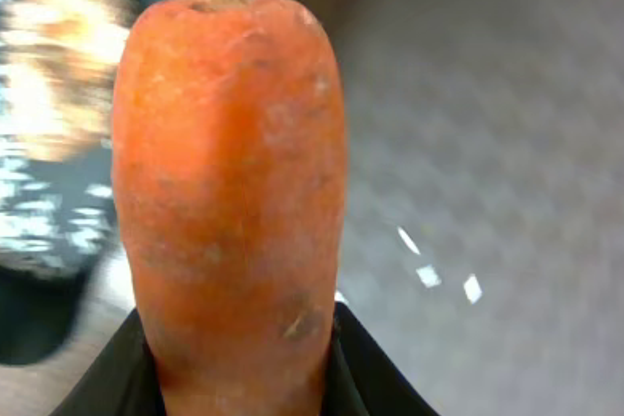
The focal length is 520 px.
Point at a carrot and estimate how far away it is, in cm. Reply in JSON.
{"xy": [229, 104], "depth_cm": 6.0}
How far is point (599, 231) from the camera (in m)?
0.204
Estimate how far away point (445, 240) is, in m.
0.205
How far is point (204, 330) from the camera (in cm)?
6.9
